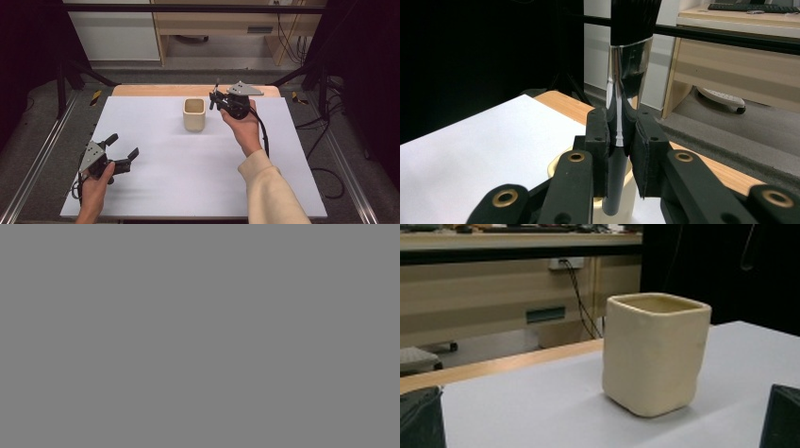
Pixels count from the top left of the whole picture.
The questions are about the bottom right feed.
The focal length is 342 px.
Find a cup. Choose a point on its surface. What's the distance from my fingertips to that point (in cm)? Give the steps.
Where the fingertips would meet: at (594, 401), depth ≈ 11.4 cm
Cup: at (656, 354), depth ≈ 30.3 cm
Ahead = object depth - fingertip depth = 30.3 - 11.4 = 18.9 cm
Right of the fingertips ≈ 7.1 cm
Down from the fingertips ≈ -2.9 cm
Total distance = √(ahead² + right² + down²) = √(18.9² + 7.1² + (-2.9)²) = 20.4 cm
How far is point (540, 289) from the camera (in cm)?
153.7
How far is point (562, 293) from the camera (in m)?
1.603
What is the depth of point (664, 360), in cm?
30.7
